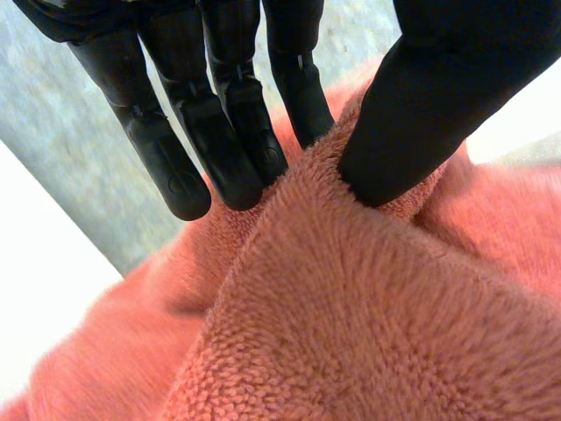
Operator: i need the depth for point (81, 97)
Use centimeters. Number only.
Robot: 42.3
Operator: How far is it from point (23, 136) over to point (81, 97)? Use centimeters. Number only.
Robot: 8.5
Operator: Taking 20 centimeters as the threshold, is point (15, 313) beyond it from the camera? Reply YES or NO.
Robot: YES
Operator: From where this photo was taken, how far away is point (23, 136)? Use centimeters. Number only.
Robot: 42.0
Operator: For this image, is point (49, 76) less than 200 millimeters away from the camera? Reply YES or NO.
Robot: NO
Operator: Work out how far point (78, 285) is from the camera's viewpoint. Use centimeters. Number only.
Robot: 36.9
